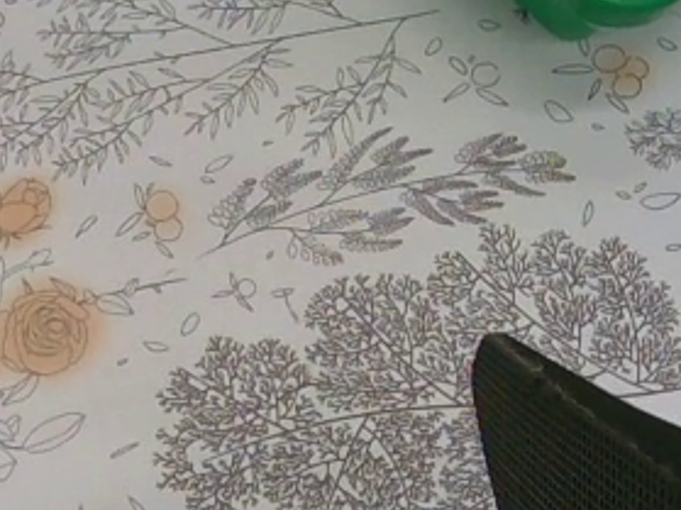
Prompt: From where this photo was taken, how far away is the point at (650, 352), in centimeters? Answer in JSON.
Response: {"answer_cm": 28}

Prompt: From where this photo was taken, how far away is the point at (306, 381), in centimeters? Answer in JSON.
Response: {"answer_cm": 28}

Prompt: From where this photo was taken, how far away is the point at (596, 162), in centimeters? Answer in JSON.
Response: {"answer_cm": 29}

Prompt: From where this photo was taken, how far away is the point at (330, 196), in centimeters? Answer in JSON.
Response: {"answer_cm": 29}

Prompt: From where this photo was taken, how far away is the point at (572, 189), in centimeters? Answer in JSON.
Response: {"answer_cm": 29}

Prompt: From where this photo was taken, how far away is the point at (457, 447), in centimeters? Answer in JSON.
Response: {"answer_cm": 28}

